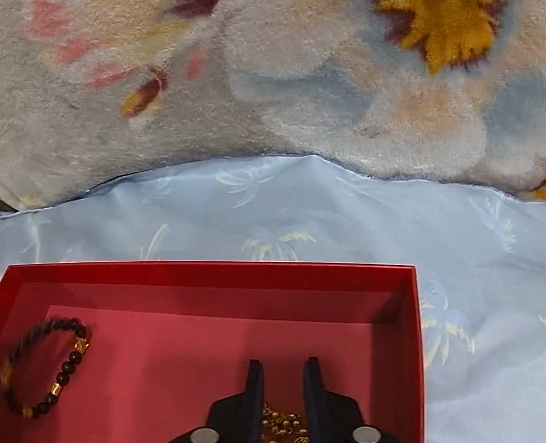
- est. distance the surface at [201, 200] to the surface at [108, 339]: 11.9 cm
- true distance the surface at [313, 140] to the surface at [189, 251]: 11.3 cm
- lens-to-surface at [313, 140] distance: 23.6 cm
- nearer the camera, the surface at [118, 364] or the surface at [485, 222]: The surface at [118, 364]
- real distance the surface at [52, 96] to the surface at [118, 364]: 21.9 cm
